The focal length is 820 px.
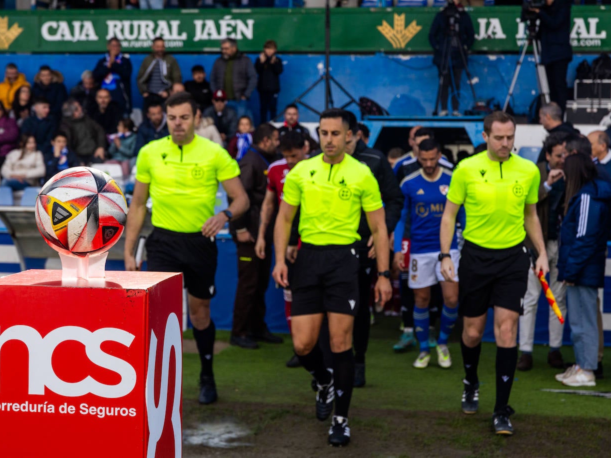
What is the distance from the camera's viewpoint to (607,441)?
5.11 m

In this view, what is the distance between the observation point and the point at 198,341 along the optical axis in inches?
231

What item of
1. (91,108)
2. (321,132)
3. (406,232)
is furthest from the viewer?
(91,108)

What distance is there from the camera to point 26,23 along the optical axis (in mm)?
15457

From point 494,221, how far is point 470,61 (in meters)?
9.22

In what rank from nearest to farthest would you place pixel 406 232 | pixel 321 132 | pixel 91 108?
pixel 321 132, pixel 406 232, pixel 91 108

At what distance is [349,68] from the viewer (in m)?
14.3

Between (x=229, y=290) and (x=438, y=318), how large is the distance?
7.40ft

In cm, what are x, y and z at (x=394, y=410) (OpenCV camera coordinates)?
(62, 128, 576)

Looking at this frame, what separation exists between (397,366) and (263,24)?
29.8ft

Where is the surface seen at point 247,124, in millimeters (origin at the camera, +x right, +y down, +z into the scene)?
(-853, -1547, 12150)

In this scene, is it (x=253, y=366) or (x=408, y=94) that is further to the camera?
(x=408, y=94)

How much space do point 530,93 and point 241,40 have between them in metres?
5.16

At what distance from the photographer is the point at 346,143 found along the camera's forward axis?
5499 mm

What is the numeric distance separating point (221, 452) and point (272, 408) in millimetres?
970

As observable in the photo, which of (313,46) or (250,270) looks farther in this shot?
(313,46)

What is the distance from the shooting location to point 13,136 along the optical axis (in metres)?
13.4

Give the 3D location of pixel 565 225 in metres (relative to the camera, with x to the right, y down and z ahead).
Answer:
(2.05, -0.03, 6.49)

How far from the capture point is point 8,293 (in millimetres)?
2960

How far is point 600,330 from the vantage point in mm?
6986

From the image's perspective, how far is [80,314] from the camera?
9.65 feet

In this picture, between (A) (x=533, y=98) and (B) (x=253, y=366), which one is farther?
(A) (x=533, y=98)

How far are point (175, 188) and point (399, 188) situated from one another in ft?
6.23
